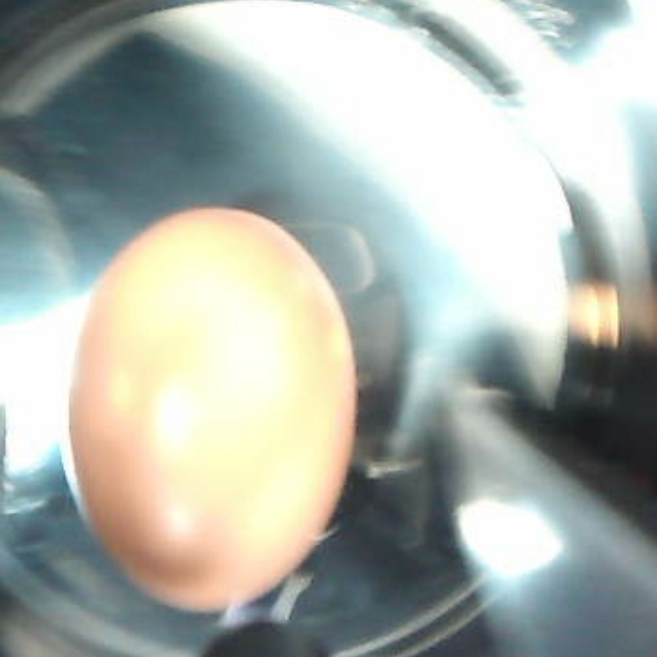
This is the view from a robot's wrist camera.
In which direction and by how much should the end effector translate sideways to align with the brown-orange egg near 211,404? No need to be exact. left: 6 millimetres
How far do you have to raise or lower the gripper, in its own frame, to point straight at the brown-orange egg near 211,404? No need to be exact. up: 9 millimetres
